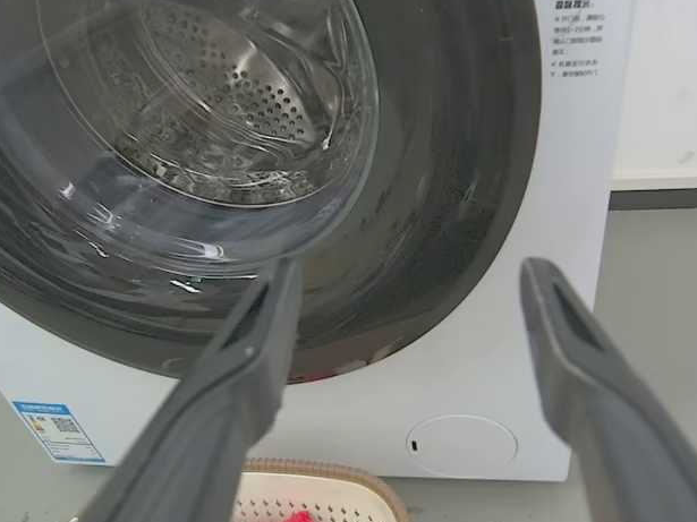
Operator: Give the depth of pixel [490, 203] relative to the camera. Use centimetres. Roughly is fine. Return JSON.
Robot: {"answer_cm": 35}
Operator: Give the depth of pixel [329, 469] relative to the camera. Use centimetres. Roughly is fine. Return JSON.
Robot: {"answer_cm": 54}
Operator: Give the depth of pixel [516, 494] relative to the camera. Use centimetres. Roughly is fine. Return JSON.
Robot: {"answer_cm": 63}
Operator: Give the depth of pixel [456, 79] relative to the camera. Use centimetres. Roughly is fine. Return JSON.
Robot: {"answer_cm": 32}
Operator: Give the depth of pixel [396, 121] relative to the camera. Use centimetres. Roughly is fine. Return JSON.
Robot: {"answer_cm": 36}
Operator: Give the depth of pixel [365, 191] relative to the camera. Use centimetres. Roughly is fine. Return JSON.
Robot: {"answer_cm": 41}
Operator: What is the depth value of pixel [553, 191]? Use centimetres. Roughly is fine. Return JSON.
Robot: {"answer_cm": 39}
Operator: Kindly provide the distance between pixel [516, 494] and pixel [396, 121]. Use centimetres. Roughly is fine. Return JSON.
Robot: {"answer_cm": 47}
